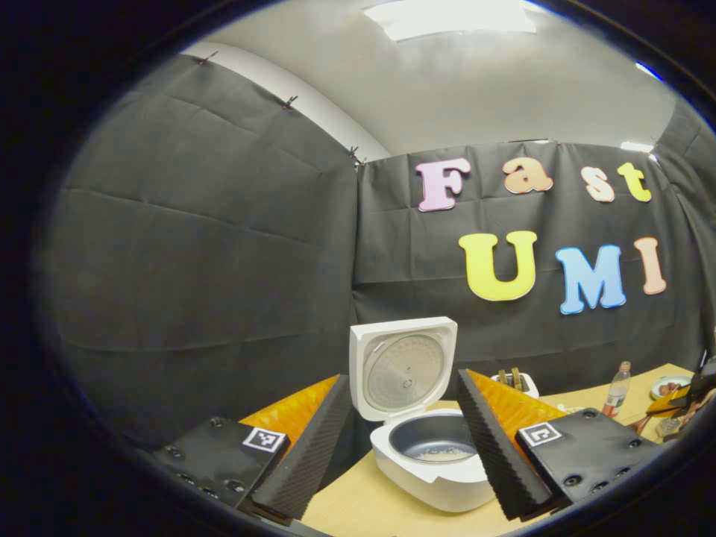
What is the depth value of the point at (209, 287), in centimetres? 61.9
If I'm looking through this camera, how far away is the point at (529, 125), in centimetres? 176.1
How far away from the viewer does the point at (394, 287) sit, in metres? 1.101
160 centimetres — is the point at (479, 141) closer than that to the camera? no
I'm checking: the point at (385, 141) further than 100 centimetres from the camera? yes
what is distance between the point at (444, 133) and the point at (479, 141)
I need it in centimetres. 47.8
